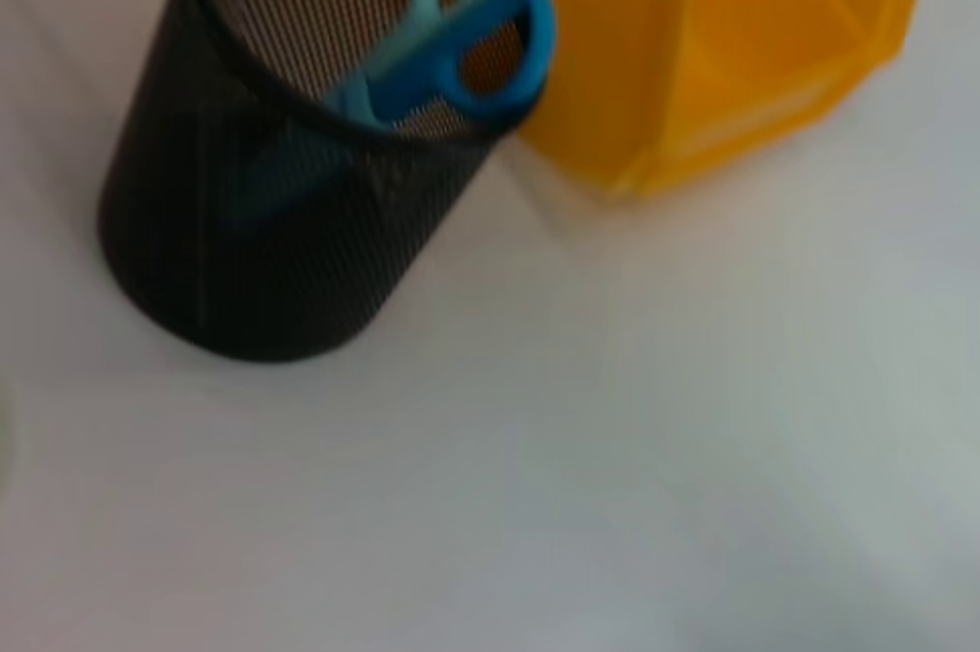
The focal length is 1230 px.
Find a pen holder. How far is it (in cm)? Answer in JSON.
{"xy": [253, 210], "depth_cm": 28.4}
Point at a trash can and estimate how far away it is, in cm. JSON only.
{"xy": [708, 29], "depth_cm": 48.1}
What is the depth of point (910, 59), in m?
0.579
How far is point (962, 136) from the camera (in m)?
0.571
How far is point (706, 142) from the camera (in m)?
0.389
